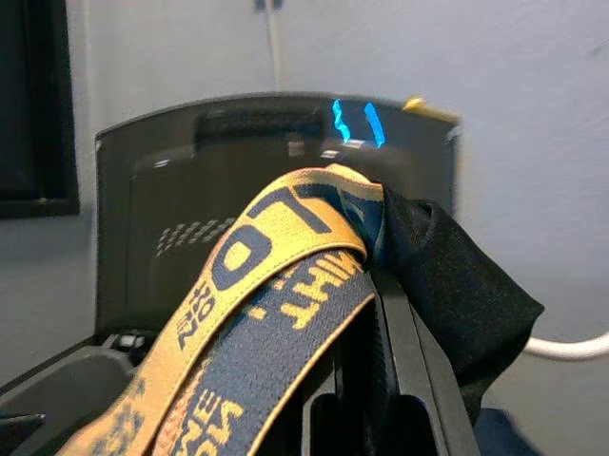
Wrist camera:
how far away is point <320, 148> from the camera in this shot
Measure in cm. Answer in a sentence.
It's about 38.9 centimetres away.
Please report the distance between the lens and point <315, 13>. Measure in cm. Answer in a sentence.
Its depth is about 62.0 centimetres.
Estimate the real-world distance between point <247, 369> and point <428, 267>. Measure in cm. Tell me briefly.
About 5.0 centimetres.
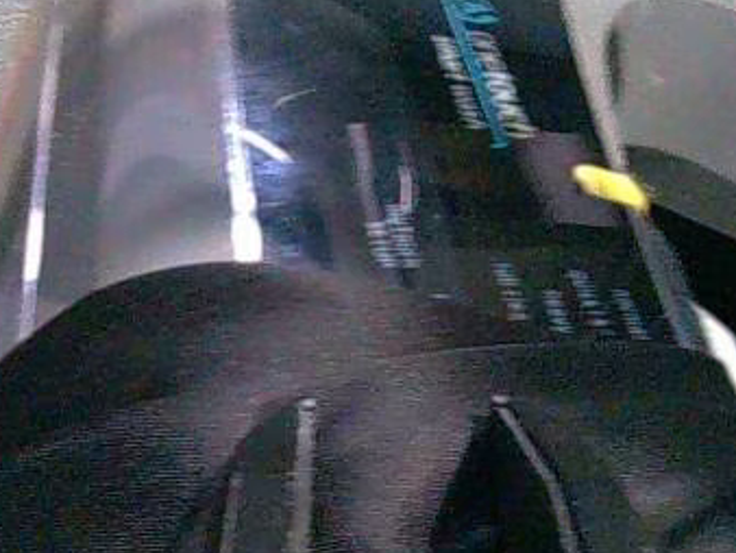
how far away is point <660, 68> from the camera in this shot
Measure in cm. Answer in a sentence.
It's about 29.7 centimetres away.
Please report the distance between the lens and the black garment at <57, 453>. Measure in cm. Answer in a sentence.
Its depth is about 10.2 centimetres.
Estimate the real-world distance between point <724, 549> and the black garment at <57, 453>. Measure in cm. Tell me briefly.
About 8.3 centimetres.
